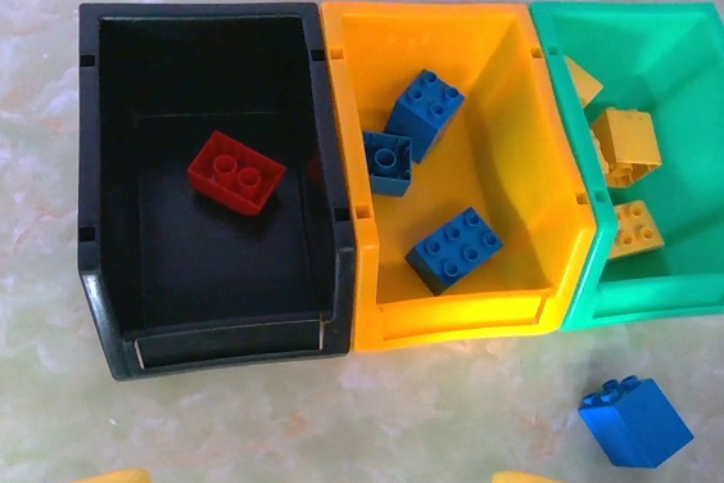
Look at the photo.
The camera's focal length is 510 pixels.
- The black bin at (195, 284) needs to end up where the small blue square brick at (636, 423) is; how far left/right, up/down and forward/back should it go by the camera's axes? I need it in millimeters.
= right by 244, then down by 76, then back by 20
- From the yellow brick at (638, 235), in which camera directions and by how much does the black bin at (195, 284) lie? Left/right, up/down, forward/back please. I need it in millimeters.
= left by 272, then down by 32, then back by 22
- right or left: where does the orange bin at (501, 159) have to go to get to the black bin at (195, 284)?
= left
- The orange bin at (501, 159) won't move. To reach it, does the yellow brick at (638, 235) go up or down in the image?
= up
